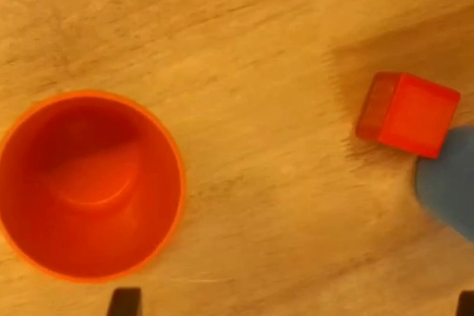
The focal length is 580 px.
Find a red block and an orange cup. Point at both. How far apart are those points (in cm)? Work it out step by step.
Red block: at (408, 111), depth ≈ 30.7 cm
Orange cup: at (86, 181), depth ≈ 31.8 cm
Offset in the image plane ≈ 17.5 cm
Depth offset = 31.8 − 30.7 = 1.1 cm
Total distance = √(offset in the image plane² + depth offset²) = √(17.5² + 1.1²) = 17.5 cm
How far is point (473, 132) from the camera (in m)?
0.305
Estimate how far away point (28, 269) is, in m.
0.330
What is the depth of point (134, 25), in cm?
30.1
